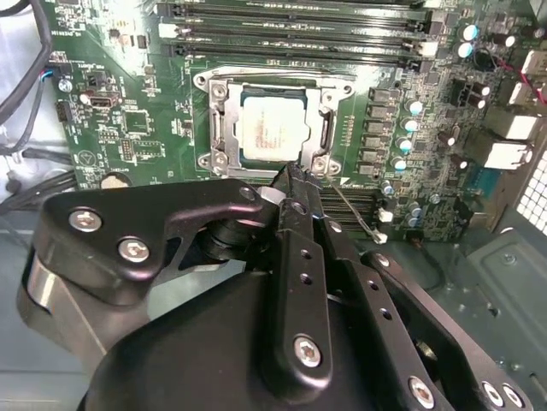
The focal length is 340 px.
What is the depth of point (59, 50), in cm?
20.6
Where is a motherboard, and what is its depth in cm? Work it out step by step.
Position in the image: (386, 96)
Edges: (59, 120), (540, 120)
Span in pixels = 540 − 59 = 481 px
Physical span ≈ 30.2 cm
Depth = focal length × physical span / span in pixels = 340 × 30.2 / 481 = 21.3 cm
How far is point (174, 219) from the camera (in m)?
0.09
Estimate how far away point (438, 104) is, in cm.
22.3
